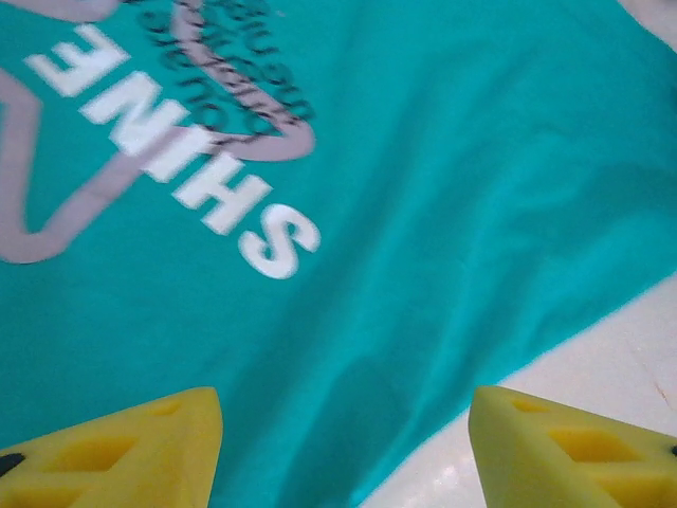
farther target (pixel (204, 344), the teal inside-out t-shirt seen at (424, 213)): teal inside-out t-shirt seen at (424, 213)
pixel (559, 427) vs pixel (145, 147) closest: pixel (559, 427)
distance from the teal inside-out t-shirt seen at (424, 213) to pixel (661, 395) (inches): 7.0
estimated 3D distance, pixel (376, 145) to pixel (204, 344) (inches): 5.0
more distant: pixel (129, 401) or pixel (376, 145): pixel (376, 145)
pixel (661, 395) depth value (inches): 9.4
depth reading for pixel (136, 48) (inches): 7.5
